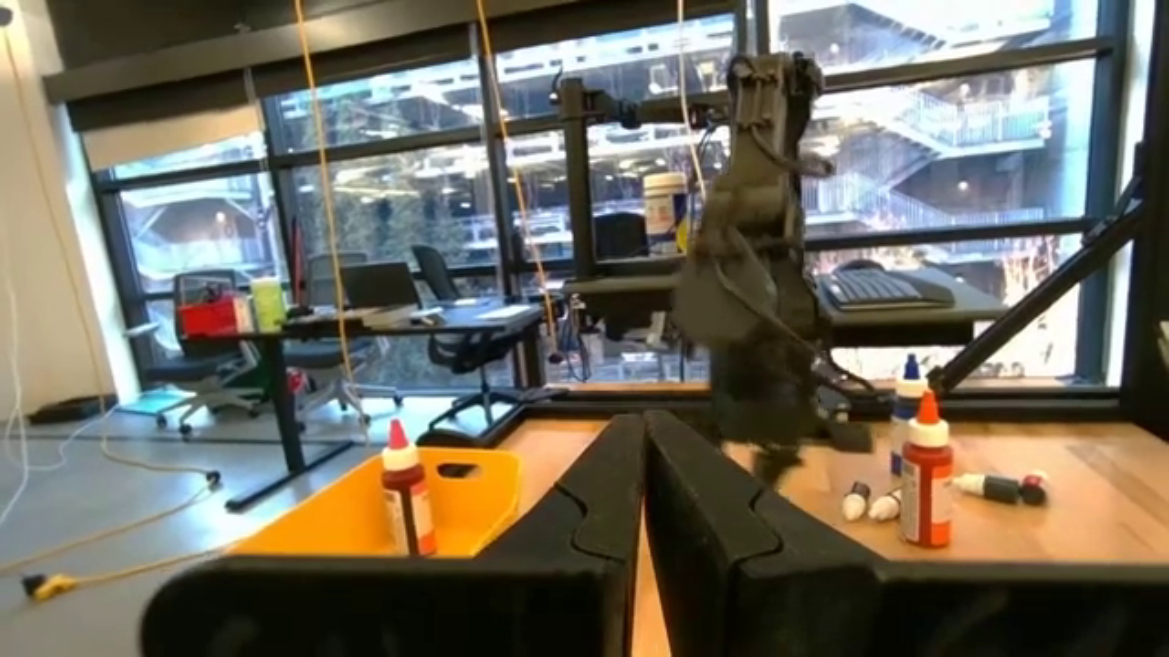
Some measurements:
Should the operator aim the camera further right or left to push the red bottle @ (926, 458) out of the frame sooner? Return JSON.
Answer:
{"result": "left"}
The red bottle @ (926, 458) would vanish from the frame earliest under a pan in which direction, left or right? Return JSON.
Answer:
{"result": "left"}
